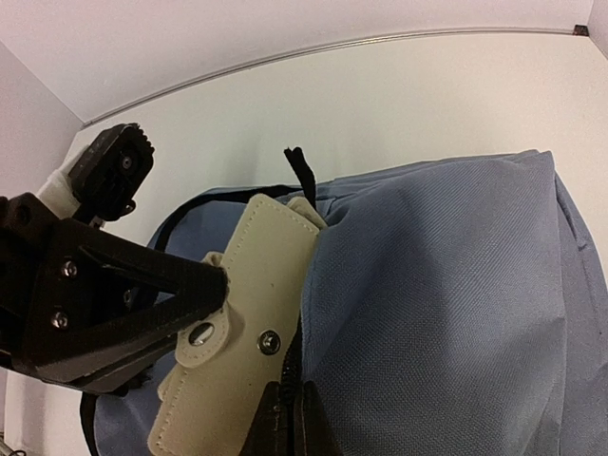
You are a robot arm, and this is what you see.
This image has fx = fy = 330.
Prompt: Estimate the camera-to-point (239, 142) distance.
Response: around 449 millimeters

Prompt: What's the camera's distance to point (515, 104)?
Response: around 346 millimeters

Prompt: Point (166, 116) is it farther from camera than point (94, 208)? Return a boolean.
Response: true

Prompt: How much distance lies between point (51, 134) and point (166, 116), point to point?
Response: around 348 millimeters

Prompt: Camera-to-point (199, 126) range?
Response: around 494 millimeters

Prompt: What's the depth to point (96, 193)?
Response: around 148 millimeters

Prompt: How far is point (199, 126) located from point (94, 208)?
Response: around 377 millimeters

